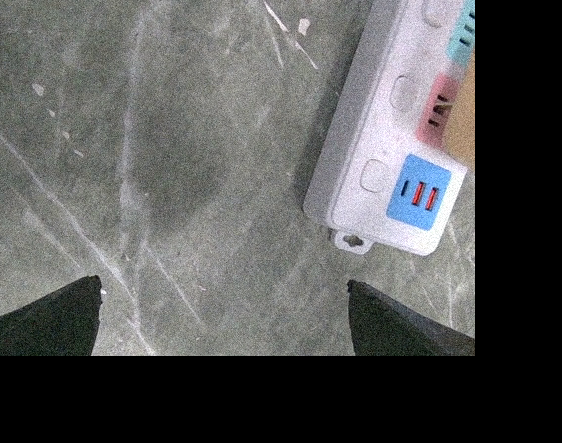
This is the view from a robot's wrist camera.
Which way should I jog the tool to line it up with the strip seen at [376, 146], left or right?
Right.
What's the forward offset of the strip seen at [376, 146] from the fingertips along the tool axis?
86 millimeters.
